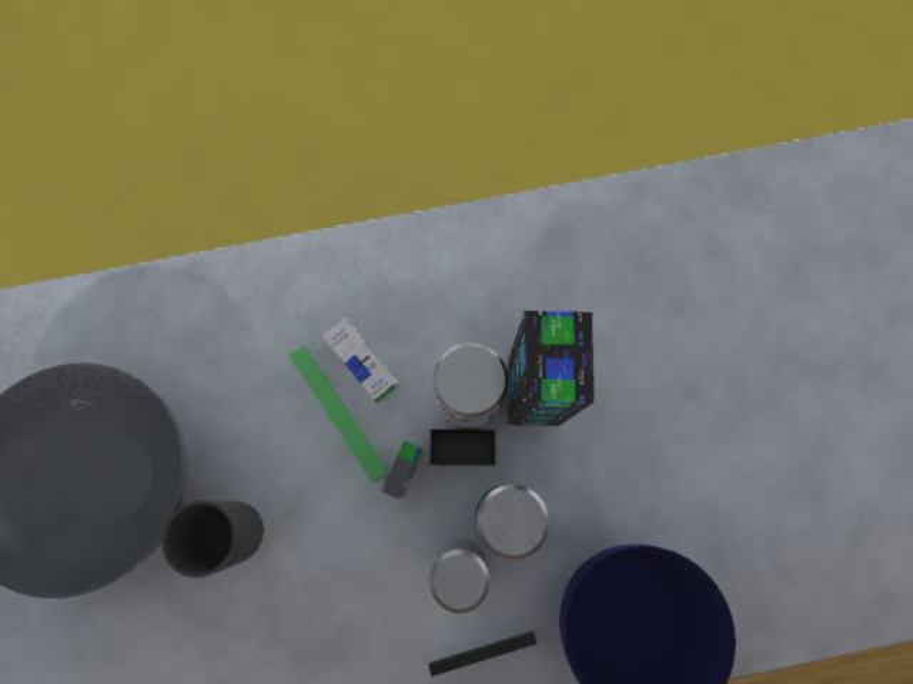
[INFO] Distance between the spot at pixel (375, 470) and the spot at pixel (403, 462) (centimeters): 7.2 centimetres
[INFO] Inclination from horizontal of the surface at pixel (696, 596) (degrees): 79°
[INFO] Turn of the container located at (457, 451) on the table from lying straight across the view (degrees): 1°
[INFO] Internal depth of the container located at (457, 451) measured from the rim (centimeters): 3.6 centimetres
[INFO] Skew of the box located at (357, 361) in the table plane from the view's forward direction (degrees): 36°
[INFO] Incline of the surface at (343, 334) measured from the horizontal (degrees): 0°
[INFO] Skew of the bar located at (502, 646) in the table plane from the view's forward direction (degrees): 77°
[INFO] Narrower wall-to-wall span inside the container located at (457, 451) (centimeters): 3.4 centimetres
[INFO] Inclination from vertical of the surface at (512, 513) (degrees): 90°
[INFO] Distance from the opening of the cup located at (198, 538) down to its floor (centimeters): 8.8 centimetres
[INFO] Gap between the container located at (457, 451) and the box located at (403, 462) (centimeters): 0.9 centimetres
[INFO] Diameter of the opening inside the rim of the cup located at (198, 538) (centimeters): 6.3 centimetres
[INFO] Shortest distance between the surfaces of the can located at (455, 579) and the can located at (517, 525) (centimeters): 1.0 centimetres
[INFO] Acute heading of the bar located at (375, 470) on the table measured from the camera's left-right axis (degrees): 55°
